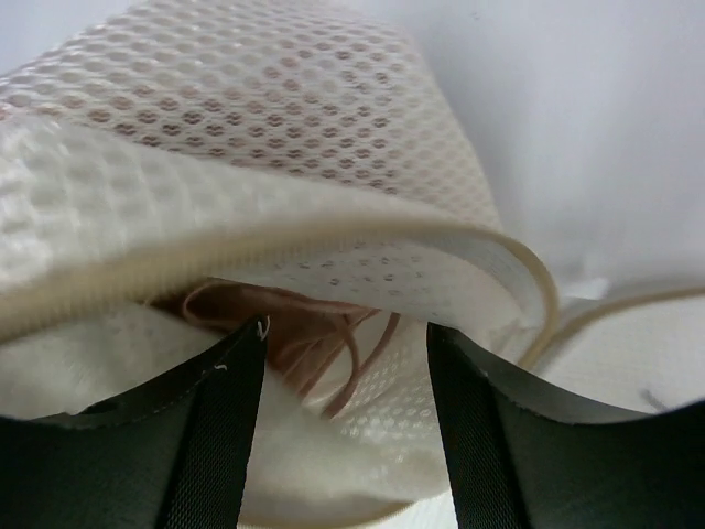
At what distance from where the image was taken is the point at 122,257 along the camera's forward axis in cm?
7.9

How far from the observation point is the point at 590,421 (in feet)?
0.20

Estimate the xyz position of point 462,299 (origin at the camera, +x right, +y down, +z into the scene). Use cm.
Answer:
(3.3, 1.0, 12.8)

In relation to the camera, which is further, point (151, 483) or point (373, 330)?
point (373, 330)

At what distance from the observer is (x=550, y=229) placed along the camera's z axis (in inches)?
7.27

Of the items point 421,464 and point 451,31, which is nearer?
point 421,464

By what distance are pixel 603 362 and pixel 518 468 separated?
14.1cm

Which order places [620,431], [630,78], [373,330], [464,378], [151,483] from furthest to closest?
[630,78]
[373,330]
[464,378]
[151,483]
[620,431]

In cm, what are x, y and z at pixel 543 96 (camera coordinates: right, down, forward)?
(8.2, -7.2, 18.1)

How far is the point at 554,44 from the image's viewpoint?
0.18 meters

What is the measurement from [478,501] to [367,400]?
0.07 m

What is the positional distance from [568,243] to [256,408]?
0.14m

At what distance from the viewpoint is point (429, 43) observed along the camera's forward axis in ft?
0.62

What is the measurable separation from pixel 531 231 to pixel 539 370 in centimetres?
6.1

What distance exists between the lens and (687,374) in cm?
17.8

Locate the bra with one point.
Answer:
(300, 314)

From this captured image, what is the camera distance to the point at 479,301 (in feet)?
0.44

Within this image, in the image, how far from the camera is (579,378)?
0.19 meters
